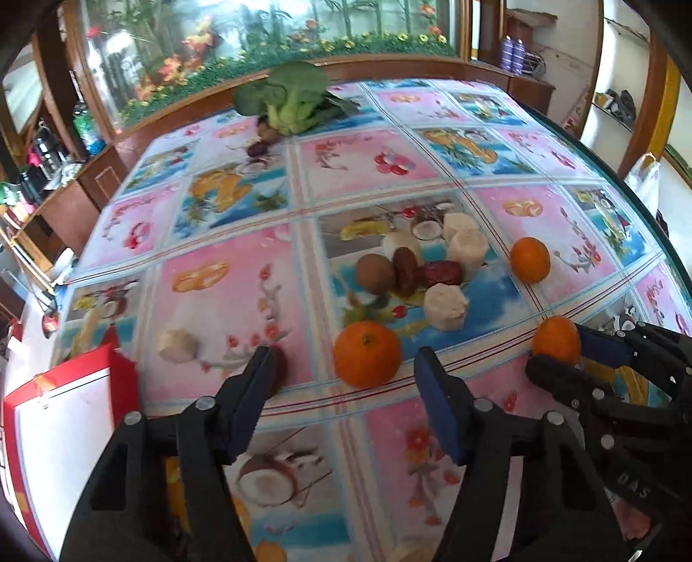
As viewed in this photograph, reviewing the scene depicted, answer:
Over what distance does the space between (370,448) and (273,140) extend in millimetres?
323

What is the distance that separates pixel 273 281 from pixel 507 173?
255 millimetres

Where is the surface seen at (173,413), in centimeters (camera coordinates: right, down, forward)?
(-10.3, 7.7, 12.3)

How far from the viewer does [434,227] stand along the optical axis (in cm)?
18.5

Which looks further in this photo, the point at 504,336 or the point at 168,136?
the point at 168,136

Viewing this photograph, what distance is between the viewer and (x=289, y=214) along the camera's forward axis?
20.5 centimetres

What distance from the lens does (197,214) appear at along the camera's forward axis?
223 mm

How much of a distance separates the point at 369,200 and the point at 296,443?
17.9cm

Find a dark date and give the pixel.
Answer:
(281, 368)

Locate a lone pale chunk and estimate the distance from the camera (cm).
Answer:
(177, 345), 13.0 cm

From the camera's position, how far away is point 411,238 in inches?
7.10

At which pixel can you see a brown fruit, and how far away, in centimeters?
(375, 273), 14.8 centimeters

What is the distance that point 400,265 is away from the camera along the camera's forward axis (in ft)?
0.499

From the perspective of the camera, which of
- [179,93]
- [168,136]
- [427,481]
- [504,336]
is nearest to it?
[427,481]

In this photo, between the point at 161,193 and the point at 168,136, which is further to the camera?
the point at 168,136

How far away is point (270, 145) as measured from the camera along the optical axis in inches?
11.22

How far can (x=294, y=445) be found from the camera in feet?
0.372

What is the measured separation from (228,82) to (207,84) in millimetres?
95

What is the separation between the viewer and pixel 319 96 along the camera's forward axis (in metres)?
0.266

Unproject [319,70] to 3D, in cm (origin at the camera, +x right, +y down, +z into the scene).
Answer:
(-3.0, -27.2, 25.5)
